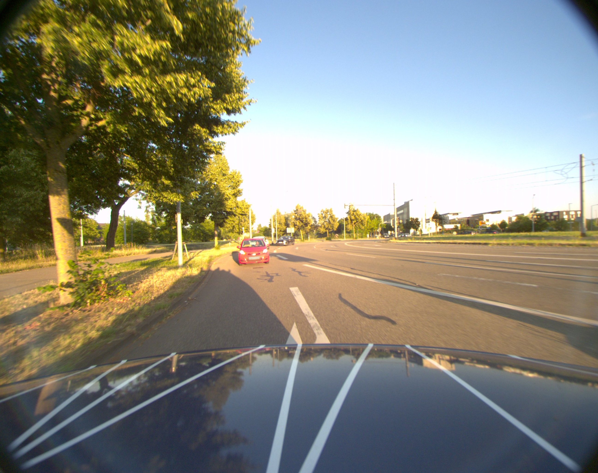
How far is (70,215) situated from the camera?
1328 centimetres

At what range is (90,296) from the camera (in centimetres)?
494

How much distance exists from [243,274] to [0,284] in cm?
918

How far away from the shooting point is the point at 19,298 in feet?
20.0

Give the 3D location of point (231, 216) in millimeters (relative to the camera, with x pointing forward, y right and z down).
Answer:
(25700, -8448, -2758)

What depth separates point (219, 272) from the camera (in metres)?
10.0

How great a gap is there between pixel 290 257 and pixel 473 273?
1032 cm

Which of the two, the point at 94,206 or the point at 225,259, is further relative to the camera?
the point at 225,259

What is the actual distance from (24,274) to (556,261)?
79.4 feet

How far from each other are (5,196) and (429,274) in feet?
73.9

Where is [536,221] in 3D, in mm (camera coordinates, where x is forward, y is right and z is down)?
(59291, 66592, -4937)

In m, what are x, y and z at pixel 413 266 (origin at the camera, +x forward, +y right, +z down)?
(9.15, 4.92, 1.22)

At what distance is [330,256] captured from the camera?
48.4 feet

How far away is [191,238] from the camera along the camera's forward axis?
66138mm

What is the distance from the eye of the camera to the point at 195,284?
23.3 ft

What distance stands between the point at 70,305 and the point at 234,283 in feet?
13.3

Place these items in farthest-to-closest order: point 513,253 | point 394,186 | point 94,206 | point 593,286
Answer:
point 394,186
point 513,253
point 94,206
point 593,286

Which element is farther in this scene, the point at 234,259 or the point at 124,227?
the point at 124,227

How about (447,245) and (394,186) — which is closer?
(447,245)

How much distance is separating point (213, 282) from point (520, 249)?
57.1ft

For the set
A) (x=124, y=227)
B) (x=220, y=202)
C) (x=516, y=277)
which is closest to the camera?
(x=516, y=277)

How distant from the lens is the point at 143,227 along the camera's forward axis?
5852cm

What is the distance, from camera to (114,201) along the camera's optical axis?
313 inches
